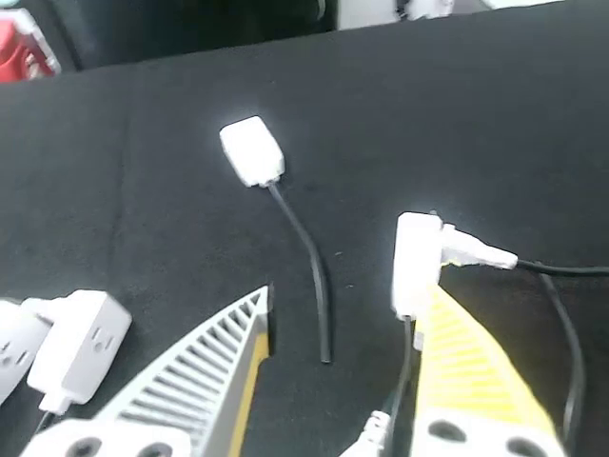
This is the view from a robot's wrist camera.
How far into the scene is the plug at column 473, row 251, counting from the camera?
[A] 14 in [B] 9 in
[B] 9 in
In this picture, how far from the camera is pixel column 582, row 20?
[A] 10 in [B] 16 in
[B] 16 in
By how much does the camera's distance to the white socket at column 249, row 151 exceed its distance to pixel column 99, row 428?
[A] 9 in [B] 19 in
[A] 9 in
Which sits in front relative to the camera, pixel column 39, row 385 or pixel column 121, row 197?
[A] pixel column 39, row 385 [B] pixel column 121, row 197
[A] pixel column 39, row 385
